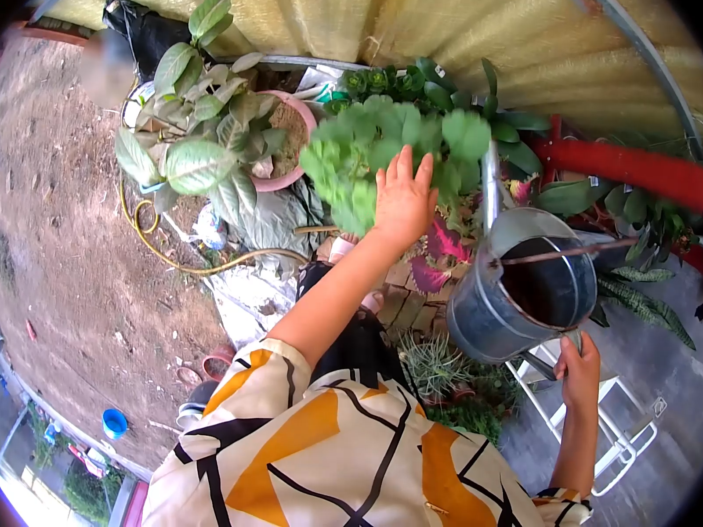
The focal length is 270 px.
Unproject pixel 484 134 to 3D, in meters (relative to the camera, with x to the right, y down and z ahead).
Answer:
(0.214, -0.207, 0.359)

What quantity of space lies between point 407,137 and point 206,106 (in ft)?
1.109

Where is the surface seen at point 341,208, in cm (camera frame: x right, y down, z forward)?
(-1.9, -10.7, 51.8)

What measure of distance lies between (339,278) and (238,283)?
3.607 feet

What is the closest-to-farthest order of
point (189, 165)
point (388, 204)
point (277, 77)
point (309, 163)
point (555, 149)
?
1. point (189, 165)
2. point (388, 204)
3. point (309, 163)
4. point (555, 149)
5. point (277, 77)

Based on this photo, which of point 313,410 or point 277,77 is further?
point 277,77

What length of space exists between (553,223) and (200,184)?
1.616 feet

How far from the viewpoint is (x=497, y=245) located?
1.104 ft

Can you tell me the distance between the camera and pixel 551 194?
0.524 meters

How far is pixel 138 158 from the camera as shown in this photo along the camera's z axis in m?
0.190

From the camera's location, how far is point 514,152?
63.1 centimetres

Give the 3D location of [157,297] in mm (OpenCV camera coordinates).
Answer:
(-1155, 204, 1301)

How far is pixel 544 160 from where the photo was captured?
25.95 inches

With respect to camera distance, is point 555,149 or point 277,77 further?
point 277,77

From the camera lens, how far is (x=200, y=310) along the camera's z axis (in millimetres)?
1347

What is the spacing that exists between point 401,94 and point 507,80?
1.187ft

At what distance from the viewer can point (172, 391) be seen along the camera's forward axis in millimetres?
1543

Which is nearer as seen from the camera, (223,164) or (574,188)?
(223,164)

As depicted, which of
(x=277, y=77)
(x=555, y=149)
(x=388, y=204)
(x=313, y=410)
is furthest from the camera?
(x=277, y=77)

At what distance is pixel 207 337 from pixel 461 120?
1.630m

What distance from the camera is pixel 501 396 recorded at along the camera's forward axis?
5.726 feet

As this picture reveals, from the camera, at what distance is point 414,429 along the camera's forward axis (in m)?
0.254

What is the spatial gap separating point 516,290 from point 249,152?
596 mm
